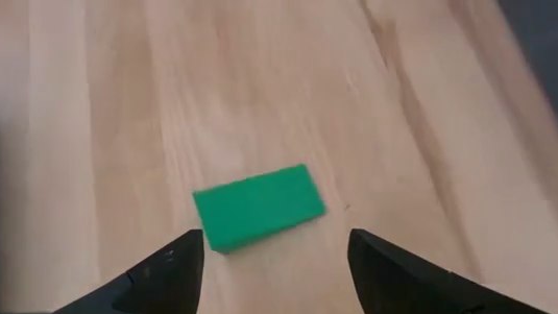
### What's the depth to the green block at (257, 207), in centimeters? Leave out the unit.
16.9

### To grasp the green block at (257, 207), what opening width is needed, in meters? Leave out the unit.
0.030

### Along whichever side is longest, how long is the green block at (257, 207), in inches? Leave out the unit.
2.4

